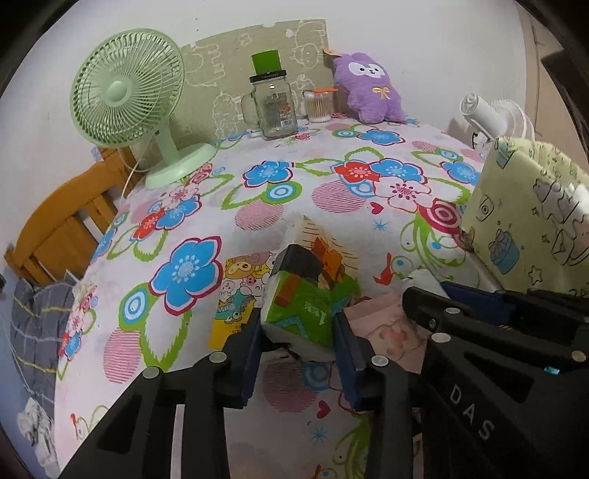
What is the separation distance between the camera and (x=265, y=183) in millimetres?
279

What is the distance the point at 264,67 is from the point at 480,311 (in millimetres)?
463

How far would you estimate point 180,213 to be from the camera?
0.894ft

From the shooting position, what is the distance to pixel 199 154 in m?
0.392

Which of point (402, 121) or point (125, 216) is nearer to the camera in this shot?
point (125, 216)

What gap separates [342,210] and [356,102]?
0.347m

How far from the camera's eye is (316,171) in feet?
0.911

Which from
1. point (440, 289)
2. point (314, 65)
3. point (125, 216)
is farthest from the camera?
point (314, 65)

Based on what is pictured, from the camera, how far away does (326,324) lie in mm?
110

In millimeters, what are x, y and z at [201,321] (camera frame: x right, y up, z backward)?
(-73, -49, -156)

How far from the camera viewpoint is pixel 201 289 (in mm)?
178

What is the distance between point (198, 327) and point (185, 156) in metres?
0.386

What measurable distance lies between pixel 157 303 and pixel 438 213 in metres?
0.282

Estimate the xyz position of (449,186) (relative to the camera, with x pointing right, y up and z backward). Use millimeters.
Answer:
(185, 85, -220)

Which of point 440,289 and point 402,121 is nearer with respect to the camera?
point 440,289

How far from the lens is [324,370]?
0.397 feet

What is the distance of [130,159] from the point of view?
1.390 feet

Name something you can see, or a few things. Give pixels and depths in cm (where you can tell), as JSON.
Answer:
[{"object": "purple plush toy", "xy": [372, 88], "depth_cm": 36.7}, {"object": "white fan", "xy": [489, 117]}, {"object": "flowered tablecloth", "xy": [257, 191], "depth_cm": 26.8}, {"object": "green tissue pack", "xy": [307, 295], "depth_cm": 11.1}, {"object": "yellow cartoon packet", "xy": [235, 291], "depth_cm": 13.9}, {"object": "green desk fan", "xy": [129, 100]}]
